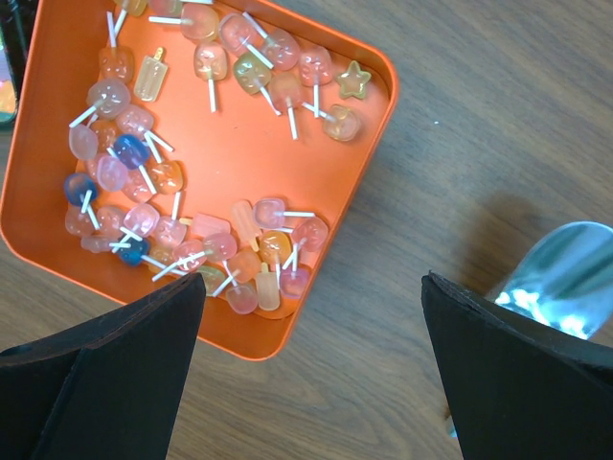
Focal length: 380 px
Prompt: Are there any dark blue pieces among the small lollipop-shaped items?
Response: Yes, a few of them are dark blue.

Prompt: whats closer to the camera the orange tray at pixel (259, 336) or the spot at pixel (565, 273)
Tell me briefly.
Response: It looks like the spot at pixel (565, 273) is nearer.

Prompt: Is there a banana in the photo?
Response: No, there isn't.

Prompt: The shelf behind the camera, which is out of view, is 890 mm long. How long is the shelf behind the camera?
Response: 890 mm

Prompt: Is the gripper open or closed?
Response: It's open.

